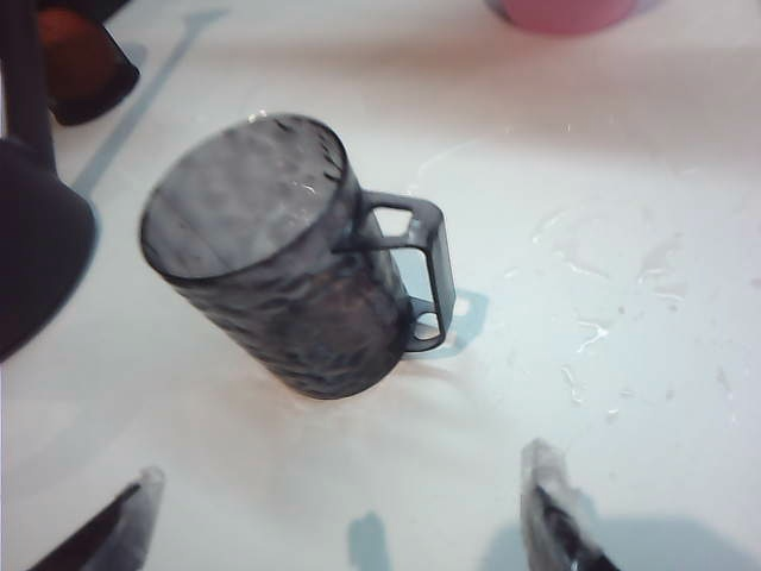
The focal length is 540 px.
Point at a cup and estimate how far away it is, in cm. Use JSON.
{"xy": [289, 278], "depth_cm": 16.7}
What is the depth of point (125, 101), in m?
0.464
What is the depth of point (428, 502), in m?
0.199
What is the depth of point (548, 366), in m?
0.216
